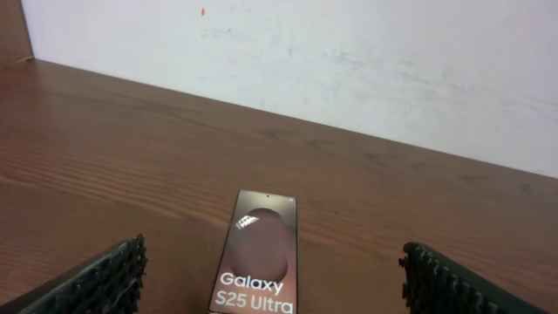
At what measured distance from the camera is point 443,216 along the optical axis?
42.4cm

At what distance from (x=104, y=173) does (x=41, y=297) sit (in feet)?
1.09

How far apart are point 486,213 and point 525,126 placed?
286 mm

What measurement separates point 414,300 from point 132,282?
3.47 inches

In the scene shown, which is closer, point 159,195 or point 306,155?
point 159,195

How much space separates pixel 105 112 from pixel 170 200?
24.7 cm

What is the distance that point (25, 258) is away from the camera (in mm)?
239

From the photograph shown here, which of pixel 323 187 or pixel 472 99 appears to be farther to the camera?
pixel 472 99

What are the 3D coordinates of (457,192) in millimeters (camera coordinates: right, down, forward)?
(312, 62, 499)

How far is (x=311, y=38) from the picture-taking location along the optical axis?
0.54 metres

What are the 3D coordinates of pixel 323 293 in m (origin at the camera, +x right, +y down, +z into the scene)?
(0.041, 0.132, 0.273)

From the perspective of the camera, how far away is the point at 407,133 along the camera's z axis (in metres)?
0.63

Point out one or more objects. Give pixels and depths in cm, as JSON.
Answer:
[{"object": "phone", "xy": [260, 235], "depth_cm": 30.7}]

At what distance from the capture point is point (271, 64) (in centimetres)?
56.4

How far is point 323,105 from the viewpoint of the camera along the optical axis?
1.973 ft

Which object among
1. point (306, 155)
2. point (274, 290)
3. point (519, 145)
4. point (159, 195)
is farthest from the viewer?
point (519, 145)

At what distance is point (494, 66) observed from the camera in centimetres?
54.6

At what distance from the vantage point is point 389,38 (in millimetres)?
528
